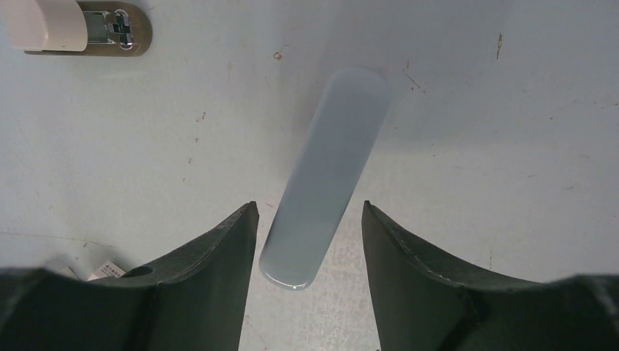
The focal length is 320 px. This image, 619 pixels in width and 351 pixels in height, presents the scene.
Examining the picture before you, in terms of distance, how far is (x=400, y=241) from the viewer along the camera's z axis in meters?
0.098

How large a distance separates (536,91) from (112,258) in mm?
298

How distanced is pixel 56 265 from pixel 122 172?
125 millimetres

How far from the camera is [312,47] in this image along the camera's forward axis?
0.159m

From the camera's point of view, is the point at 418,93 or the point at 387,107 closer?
the point at 387,107

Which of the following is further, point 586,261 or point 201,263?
point 586,261

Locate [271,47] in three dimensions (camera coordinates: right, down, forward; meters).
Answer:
(-0.021, -0.066, 0.164)

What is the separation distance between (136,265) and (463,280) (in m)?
0.247

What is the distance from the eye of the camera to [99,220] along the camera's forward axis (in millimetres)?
232

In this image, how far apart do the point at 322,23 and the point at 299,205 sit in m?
0.090

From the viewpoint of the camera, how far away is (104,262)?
0.248 metres

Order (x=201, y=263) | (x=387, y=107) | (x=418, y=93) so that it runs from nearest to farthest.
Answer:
(x=201, y=263), (x=387, y=107), (x=418, y=93)

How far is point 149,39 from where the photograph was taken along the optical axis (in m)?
0.172

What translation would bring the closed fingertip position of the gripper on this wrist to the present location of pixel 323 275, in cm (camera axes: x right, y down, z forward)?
(0.9, 4.9, 5.9)

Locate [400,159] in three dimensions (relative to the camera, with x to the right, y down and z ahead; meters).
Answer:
(0.048, -0.009, 0.171)

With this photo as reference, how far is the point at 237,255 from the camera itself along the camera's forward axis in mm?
108

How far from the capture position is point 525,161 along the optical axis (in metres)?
0.158

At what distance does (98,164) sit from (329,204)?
173 mm

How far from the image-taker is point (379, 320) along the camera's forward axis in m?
0.115

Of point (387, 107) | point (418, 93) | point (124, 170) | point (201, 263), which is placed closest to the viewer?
point (201, 263)

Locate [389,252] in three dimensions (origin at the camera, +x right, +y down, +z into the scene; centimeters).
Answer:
(2.4, 2.4, 9.8)

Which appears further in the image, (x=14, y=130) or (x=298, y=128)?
(x=14, y=130)

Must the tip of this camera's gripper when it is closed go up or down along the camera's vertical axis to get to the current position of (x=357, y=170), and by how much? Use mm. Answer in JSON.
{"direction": "up", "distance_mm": 19}

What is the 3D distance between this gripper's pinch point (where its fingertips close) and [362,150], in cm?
3.9

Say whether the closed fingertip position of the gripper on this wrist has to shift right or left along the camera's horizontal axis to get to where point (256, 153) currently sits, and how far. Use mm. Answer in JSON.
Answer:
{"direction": "left", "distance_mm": 31}

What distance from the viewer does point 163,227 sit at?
8.73 inches

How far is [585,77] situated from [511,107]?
3.1cm
